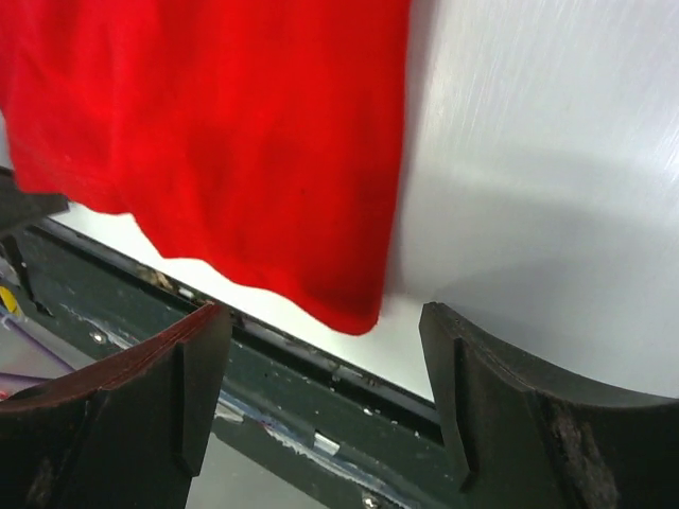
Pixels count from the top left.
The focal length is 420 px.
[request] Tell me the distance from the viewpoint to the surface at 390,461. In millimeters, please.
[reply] 216 millimeters.
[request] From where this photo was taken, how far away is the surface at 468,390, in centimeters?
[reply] 9.8 centimeters.
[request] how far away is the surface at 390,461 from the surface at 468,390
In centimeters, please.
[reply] 14.1 centimeters.
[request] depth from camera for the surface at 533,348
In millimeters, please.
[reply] 138 millimeters.
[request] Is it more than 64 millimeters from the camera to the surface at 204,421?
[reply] Yes.
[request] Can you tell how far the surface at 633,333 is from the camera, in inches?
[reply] 4.7 inches.
